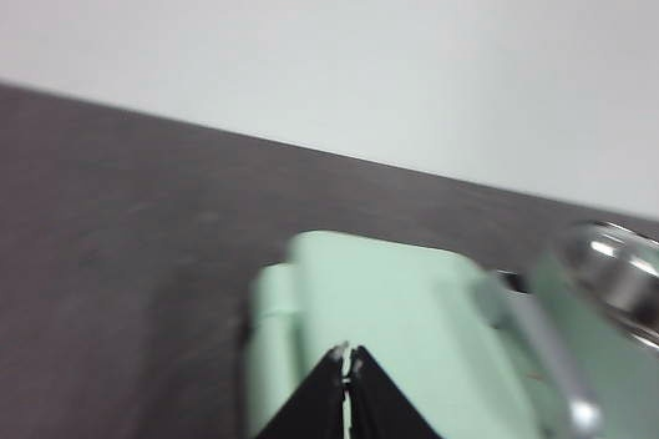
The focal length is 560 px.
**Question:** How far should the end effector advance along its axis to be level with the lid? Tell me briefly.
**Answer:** 11.7in along the approach axis.

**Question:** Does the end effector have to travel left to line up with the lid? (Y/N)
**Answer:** N.

